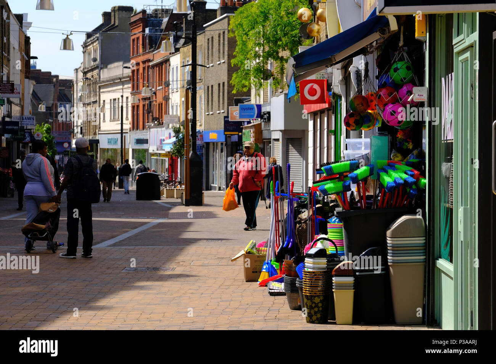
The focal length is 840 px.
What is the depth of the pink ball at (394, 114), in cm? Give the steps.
Edge pixels: (395, 102), (395, 126)
Physical size ≈ 27.8 cm
Apparent size = 126 - 102 = 24 px
Distance from the camera = focal length × physical size / apparent size = 840 × 27.8 / 24 = 973.0 cm
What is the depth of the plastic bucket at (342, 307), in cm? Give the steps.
Edge pixels: (343, 289), (343, 324)
Physical size ≈ 32.9 cm
Apparent size = 324 - 289 = 35 px
Distance from the camera = focal length × physical size / apparent size = 840 × 32.9 / 35 = 789.6 cm
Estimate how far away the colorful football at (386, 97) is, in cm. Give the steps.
Edge pixels: (384, 87), (384, 108)
Physical size ≈ 25.1 cm
Apparent size = 108 - 87 = 21 px
Distance from the camera = focal length × physical size / apparent size = 840 × 25.1 / 21 = 1004.0 cm
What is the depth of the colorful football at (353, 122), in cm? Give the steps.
Edge pixels: (343, 121), (363, 121)
Physical size ≈ 25.6 cm
Apparent size = 363 - 343 = 20 px
Distance from the camera = focal length × physical size / apparent size = 840 × 25.6 / 20 = 1075.2 cm
